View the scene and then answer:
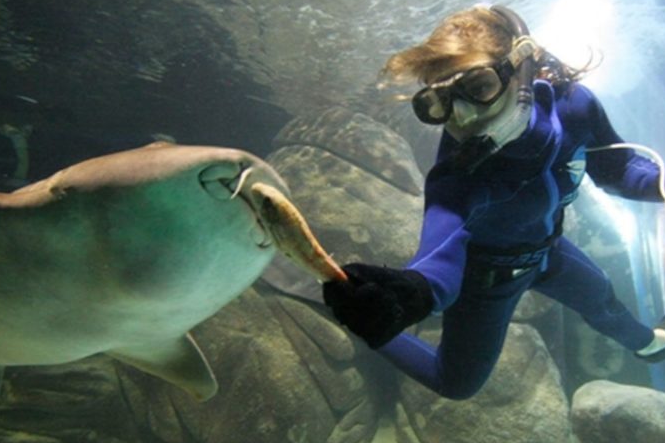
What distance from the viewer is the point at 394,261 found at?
7.57 m

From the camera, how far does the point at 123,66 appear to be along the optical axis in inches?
449

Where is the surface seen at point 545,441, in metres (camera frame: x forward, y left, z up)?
(6.51, -3.06, -3.16)

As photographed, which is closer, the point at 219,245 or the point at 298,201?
the point at 219,245

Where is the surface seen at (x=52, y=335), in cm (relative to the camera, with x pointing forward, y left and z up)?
(250, 157, -64)

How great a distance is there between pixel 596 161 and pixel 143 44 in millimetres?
10256

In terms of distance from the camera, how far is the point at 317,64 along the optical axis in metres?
13.1

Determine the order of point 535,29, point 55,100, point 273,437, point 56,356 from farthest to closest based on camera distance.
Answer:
point 535,29 > point 55,100 > point 273,437 > point 56,356

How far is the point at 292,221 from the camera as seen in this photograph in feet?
4.48

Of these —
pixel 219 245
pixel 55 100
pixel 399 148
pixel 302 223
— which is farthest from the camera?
pixel 55 100

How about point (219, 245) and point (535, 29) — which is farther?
point (535, 29)

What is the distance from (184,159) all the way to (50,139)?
13261 millimetres

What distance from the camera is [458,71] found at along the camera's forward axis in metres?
2.83

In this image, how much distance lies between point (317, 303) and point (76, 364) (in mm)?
4265

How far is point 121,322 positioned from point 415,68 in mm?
2379

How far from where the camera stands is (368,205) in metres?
8.22

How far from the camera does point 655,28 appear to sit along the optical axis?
1999 cm

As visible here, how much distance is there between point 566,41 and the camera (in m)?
19.1

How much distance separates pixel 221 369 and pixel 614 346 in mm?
7734

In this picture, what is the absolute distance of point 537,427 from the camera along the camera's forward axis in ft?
21.5

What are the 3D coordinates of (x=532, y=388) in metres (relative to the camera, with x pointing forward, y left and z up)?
(6.93, -3.06, -2.55)

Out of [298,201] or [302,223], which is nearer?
[302,223]

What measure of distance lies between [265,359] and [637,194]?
4892mm
